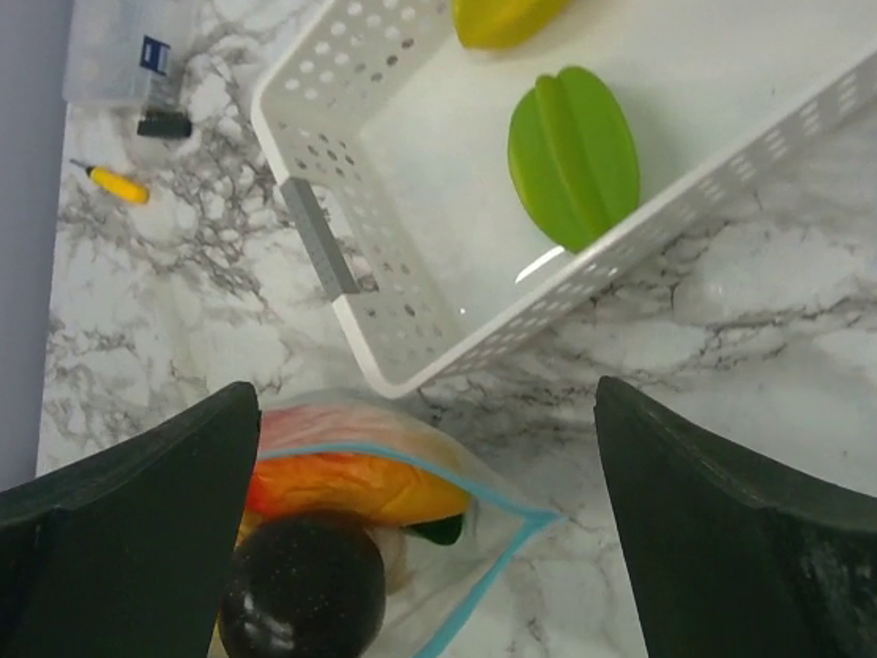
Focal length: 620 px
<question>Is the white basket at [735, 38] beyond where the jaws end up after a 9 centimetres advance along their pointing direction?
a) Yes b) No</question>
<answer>a</answer>
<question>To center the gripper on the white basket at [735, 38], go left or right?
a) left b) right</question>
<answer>b</answer>
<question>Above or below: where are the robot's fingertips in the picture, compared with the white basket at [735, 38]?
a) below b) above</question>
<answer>a</answer>
